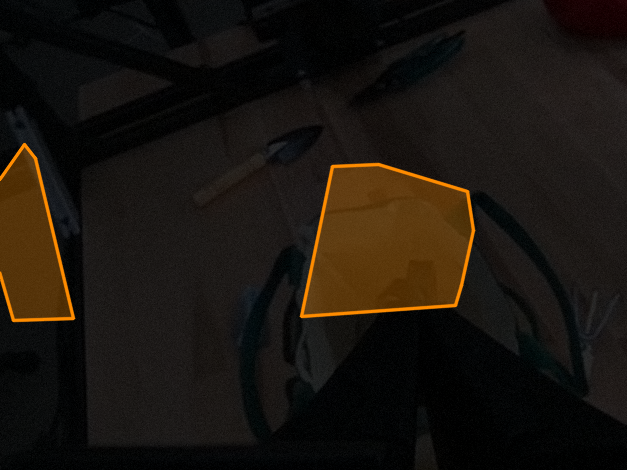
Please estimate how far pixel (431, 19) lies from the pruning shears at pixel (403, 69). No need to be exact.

My estimate is 109 mm.

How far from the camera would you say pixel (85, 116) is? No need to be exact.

808 mm.

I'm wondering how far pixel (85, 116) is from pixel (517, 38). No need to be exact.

Approximately 595 mm.

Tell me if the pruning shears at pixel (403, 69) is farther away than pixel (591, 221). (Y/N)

Y

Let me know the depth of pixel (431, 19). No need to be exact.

Close to 729 mm.

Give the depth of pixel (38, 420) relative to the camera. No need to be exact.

Roughly 1558 mm.

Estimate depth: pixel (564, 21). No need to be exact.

Estimated at 636 mm.

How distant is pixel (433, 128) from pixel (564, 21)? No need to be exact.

Looks like 212 mm.

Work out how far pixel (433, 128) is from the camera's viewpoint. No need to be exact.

Maybe 627 mm.

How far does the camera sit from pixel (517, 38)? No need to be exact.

It's about 678 mm away.

